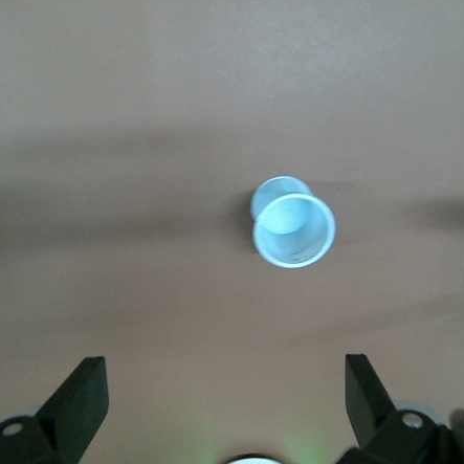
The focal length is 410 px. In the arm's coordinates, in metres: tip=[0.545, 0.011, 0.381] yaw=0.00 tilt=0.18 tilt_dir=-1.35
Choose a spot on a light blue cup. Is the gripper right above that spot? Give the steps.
Light blue cup: pixel (295, 227)
Going straight down, the gripper lands at: (229, 175)
Offset right in the picture ≈ 0.089 m
Offset up in the picture ≈ -0.072 m
Picture right, in the arm's axes = (cos(yaw), sin(yaw)) = (cos(0.00), sin(0.00)) = (1.000, 0.000)
Picture up, in the arm's axes = (-sin(yaw), cos(yaw)) = (0.000, 1.000)
Move = offset right × picture right + offset up × picture up = 0.089 × (1.000, 0.000) + (-0.072) × (0.000, 1.000) = (0.089, -0.072) m
Target = tip + move = (0.545, 0.011) + (0.089, -0.072) = (0.634, -0.061) m
Distance to move = √(0.089² + (-0.072)²) = 0.114 m
Lined up (within 0.02 m)? 0.114 ≥ 0.02, so no
